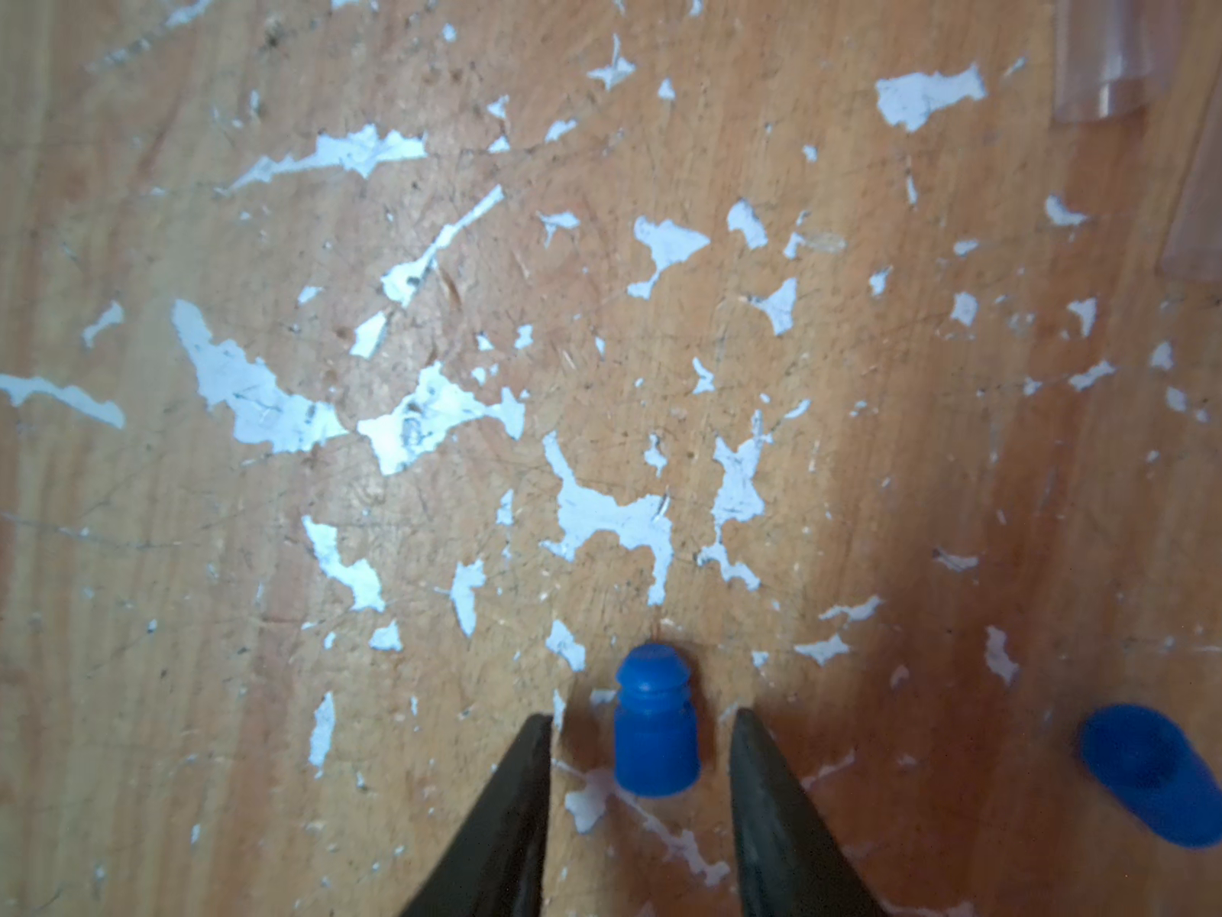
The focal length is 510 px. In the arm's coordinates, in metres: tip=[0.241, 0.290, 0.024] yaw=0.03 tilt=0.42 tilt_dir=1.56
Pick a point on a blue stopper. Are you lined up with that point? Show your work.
Blue stopper: at (654, 734)
Spot straight below the gripper: (646, 740)
Gap right in the picture ≈ 0.002 m
Gap up in the picture ≈ 0.003 m
Picture right, in the arm's axes = (cos(yaw), sin(yaw)) = (cos(0.03), sin(0.03)) = (1.000, 0.030)
Picture up, in the arm's axes = (-sin(yaw), cos(yaw)) = (-0.030, 1.000)
Move = gap right × picture right + gap up × picture up = 0.002 × (1.000, 0.030) + 0.003 × (-0.030, 1.000) = (0.002, 0.003) m
New position = tip + move = (0.241, 0.290) + (0.002, 0.003) = (0.243, 0.293) m
Length of the move = √(0.002² + 0.003²) = 0.004 m
Lined up (within 0.02 m)? 0.004 < 0.02, so yes
